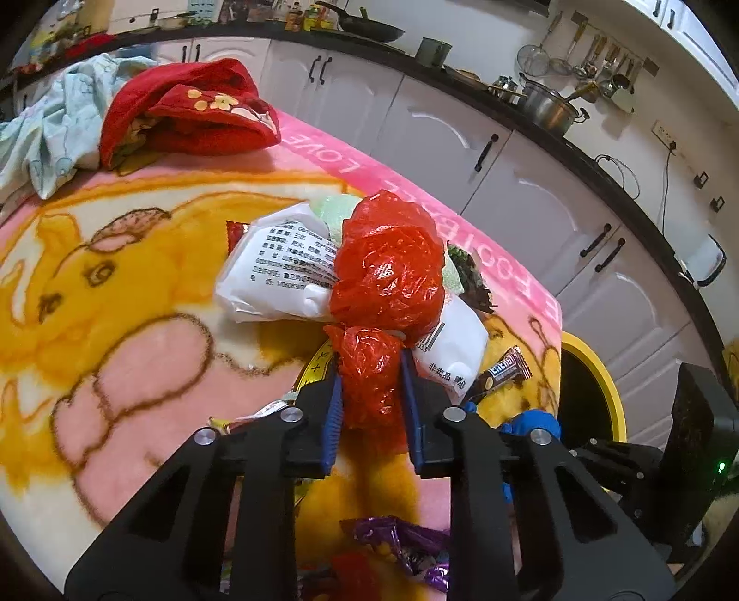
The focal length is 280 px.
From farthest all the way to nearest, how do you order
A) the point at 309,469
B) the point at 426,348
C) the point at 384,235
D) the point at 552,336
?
1. the point at 552,336
2. the point at 426,348
3. the point at 384,235
4. the point at 309,469

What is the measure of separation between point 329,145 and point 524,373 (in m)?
0.40

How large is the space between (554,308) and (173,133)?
20.99 inches

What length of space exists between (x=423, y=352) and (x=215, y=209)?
0.21 m

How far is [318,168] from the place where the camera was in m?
0.33

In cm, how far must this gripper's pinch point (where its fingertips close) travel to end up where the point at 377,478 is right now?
6.8

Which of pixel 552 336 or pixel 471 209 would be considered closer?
pixel 552 336

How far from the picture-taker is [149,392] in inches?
4.60

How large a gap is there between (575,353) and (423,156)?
714 mm

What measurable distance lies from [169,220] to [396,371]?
224 millimetres

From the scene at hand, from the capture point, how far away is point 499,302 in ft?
0.91

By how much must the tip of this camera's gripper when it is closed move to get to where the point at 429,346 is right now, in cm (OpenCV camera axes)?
(3.1, -0.8, 1.3)

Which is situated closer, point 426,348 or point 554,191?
point 426,348

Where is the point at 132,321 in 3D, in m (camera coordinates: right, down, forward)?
(-0.152, 0.018, 0.135)

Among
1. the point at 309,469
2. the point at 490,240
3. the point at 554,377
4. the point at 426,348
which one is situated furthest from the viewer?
the point at 490,240

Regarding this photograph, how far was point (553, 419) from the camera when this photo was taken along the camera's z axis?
141 mm

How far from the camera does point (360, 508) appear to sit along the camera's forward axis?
0.394 ft

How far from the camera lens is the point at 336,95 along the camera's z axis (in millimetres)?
896

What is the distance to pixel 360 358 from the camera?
10.0 cm

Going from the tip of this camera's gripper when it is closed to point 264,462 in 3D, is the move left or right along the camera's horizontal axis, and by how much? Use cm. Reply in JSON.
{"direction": "left", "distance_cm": 2.5}

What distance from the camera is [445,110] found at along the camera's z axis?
2.279ft

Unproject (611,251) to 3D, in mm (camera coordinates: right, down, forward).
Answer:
(652, -115, 552)

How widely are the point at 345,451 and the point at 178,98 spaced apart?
340mm

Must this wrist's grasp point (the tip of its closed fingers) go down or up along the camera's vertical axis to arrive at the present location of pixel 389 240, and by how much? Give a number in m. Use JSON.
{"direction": "up", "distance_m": 0.056}

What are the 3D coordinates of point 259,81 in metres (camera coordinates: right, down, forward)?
(-0.557, -1.081, 1.067)

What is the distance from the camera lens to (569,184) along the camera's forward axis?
568mm

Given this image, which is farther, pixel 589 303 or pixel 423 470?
pixel 589 303
